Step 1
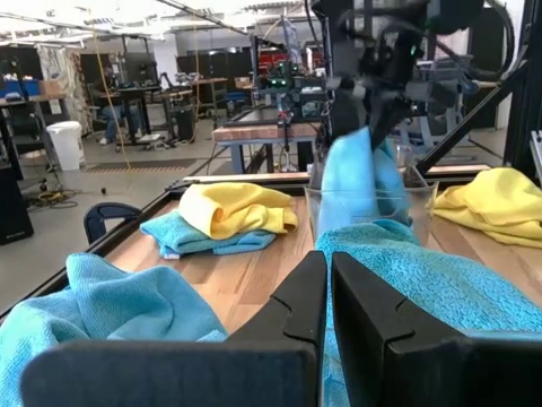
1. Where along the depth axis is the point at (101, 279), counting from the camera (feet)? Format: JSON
{"estimate_ft": 1.1}
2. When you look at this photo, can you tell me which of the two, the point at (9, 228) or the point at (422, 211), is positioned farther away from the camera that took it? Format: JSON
{"estimate": "point at (9, 228)"}
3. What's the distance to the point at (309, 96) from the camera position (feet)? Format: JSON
{"estimate_ft": 6.1}
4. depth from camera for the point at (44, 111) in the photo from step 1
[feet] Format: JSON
{"estimate_ft": 15.9}
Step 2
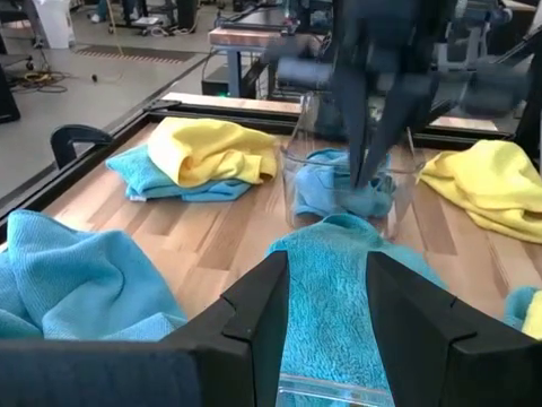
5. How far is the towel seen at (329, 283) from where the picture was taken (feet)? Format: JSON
{"estimate_ft": 0.9}
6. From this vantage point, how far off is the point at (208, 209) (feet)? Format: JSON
{"estimate_ft": 1.7}
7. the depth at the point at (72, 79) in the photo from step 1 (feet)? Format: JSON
{"estimate_ft": 16.2}
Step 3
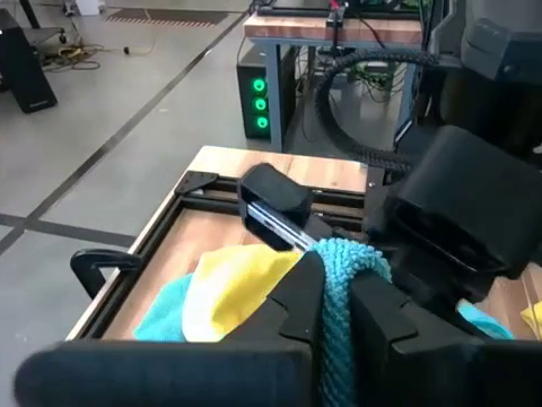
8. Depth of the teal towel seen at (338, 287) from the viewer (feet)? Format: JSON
{"estimate_ft": 0.3}
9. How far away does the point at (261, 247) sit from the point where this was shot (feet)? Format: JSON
{"estimate_ft": 1.5}
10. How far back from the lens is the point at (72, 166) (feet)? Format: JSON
{"estimate_ft": 7.7}
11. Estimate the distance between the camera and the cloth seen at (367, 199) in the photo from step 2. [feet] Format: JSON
{"estimate_ft": 1.4}
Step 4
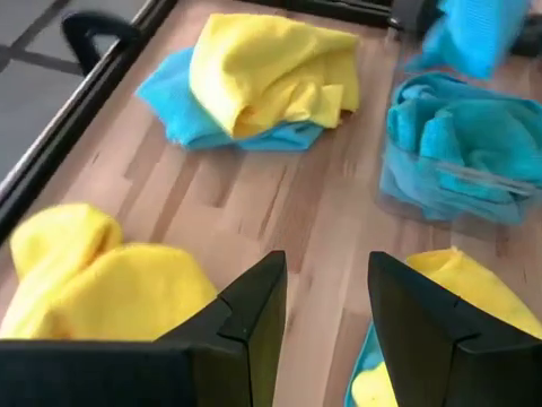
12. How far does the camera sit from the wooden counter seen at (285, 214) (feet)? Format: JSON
{"estimate_ft": 1.2}
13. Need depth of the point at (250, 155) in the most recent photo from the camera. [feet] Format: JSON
{"estimate_ft": 1.3}
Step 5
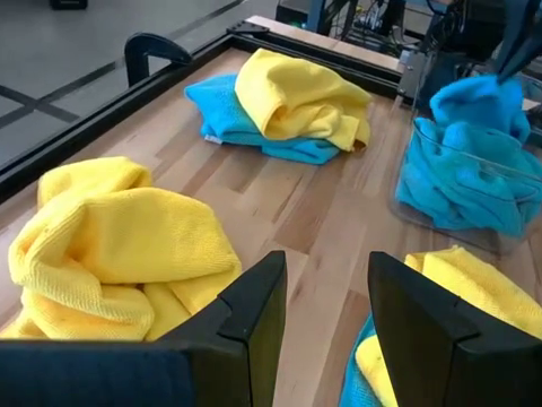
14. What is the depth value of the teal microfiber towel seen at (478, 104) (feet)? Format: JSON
{"estimate_ft": 1.3}
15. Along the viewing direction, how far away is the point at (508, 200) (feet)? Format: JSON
{"estimate_ft": 1.1}
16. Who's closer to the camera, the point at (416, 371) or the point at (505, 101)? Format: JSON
{"estimate": "point at (416, 371)"}
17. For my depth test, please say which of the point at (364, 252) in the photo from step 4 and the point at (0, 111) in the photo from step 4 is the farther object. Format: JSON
{"estimate": "point at (0, 111) in the photo from step 4"}
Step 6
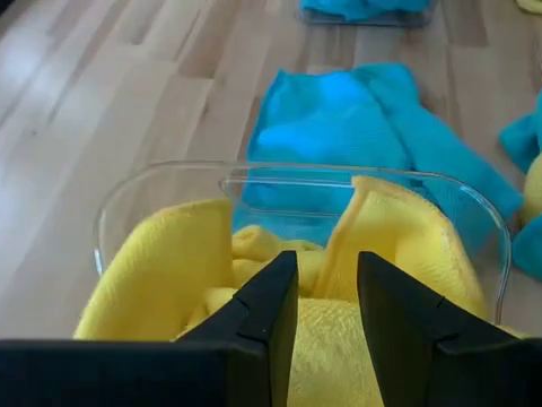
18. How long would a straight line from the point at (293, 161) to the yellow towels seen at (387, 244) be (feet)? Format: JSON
{"estimate_ft": 0.4}
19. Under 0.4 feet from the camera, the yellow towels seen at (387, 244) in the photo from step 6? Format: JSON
{"estimate": false}
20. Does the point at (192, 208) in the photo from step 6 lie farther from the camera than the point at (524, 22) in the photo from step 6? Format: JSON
{"estimate": false}
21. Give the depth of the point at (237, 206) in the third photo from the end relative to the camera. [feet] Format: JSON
{"estimate_ft": 1.2}
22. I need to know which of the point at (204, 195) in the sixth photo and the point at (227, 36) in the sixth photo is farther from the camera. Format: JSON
{"estimate": "point at (227, 36) in the sixth photo"}
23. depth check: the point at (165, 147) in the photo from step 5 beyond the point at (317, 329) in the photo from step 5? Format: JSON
{"estimate": true}
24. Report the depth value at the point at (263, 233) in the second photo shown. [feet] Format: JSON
{"estimate_ft": 1.5}
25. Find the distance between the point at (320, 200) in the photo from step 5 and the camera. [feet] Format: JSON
{"estimate_ft": 1.3}
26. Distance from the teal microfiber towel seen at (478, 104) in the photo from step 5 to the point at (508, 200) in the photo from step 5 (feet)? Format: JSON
{"estimate_ft": 0.4}
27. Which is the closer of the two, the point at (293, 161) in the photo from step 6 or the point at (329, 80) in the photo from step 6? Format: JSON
{"estimate": "point at (293, 161) in the photo from step 6"}
